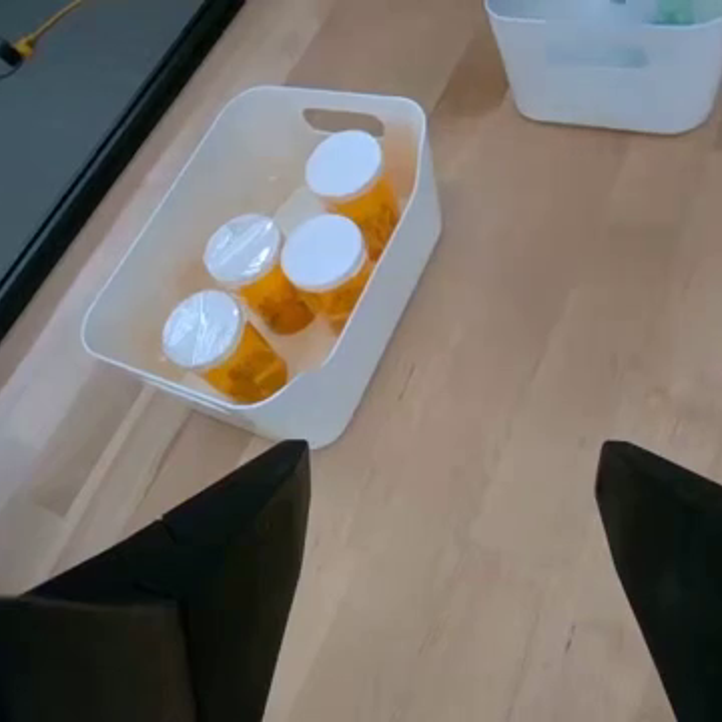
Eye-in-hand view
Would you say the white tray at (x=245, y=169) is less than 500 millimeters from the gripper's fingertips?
Yes
